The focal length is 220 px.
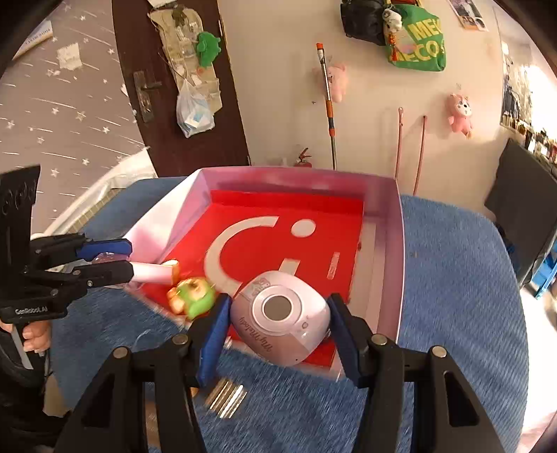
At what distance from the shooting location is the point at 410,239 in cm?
25.1

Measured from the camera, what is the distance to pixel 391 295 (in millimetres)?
160

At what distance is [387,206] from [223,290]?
0.23 metres

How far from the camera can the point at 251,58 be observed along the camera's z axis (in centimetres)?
108.0

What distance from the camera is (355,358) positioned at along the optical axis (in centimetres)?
6.4

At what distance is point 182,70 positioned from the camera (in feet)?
2.61

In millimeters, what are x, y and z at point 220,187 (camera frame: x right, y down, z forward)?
(-101, -68, 362)

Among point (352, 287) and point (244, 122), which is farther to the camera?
point (244, 122)

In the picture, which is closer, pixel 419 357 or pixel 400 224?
pixel 419 357

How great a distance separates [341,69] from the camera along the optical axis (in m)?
0.91

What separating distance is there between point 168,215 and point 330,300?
284 mm

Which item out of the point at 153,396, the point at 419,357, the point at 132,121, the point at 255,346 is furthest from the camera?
the point at 132,121

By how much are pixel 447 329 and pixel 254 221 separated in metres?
0.29

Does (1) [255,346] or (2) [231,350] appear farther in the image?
(2) [231,350]

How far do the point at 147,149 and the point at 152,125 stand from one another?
0.439 ft

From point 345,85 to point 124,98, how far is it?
3.496ft

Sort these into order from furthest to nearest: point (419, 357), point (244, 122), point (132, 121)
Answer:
point (244, 122), point (132, 121), point (419, 357)

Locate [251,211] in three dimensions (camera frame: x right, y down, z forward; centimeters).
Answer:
(-4.3, -2.3, 33.9)

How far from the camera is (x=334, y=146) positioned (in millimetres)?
1155

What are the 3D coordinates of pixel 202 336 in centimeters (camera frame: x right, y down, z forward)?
(-3.0, 4.2, 7.2)

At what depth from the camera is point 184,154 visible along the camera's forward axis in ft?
3.35

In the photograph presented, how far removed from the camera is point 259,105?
1308mm

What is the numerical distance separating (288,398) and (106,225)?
0.55 meters
